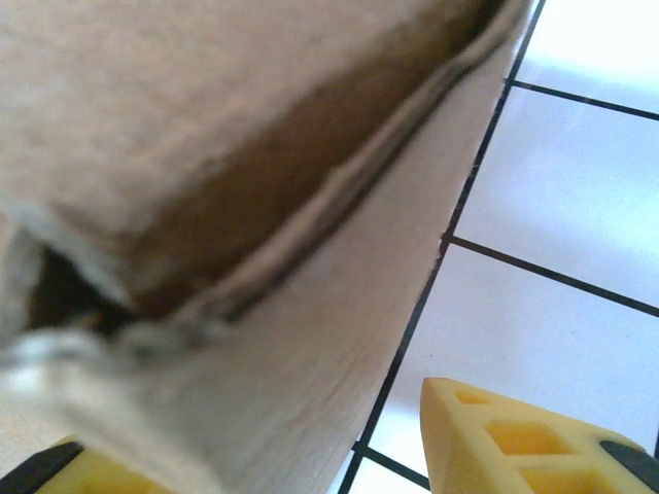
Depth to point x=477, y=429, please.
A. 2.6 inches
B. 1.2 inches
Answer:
A.
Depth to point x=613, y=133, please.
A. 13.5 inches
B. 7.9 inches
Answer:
B.
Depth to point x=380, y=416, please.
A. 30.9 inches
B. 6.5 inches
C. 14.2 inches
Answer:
B.
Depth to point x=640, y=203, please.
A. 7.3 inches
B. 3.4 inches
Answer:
A.
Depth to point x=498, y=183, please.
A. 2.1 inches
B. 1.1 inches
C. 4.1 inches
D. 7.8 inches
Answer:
D.
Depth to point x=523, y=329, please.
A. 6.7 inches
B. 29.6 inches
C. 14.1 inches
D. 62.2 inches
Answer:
A.
